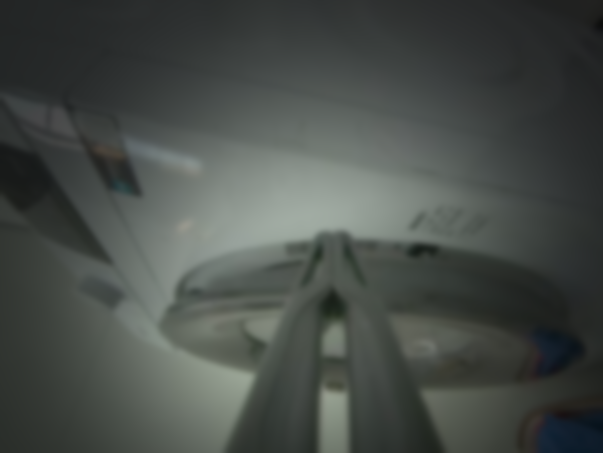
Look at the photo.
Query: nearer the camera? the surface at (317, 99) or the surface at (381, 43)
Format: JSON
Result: {"result": "surface at (317, 99)"}
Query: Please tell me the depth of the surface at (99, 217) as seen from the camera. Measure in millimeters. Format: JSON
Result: {"result_mm": 244}
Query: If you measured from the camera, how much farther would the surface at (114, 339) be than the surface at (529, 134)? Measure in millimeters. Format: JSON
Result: {"result_mm": 764}
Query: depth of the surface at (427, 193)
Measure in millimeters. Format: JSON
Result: {"result_mm": 179}
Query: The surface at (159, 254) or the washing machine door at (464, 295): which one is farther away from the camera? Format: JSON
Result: {"result": "surface at (159, 254)"}
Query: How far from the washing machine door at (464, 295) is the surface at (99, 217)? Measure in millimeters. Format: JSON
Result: {"result_mm": 273}
